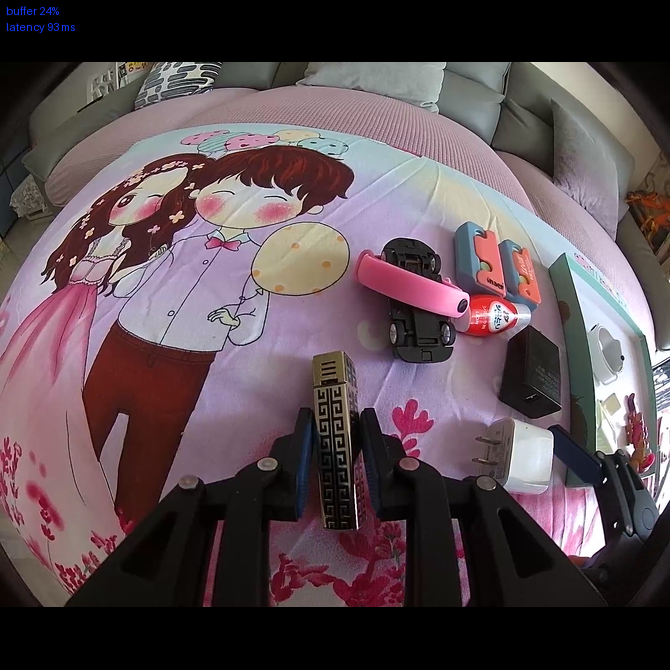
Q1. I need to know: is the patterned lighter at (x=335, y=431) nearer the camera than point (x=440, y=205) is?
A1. yes

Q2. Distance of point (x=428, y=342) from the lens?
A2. 4.9 inches

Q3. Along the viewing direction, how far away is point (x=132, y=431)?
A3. 3.9 inches

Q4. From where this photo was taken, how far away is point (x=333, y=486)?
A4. 3.8 inches

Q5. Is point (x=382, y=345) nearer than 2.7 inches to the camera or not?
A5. no

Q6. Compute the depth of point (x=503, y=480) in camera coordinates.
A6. 3.9 inches

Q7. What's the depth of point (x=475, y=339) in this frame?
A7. 6.1 inches

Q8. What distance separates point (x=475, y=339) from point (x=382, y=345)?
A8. 2.7 inches

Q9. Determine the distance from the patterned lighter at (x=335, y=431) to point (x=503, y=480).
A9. 3.7 inches

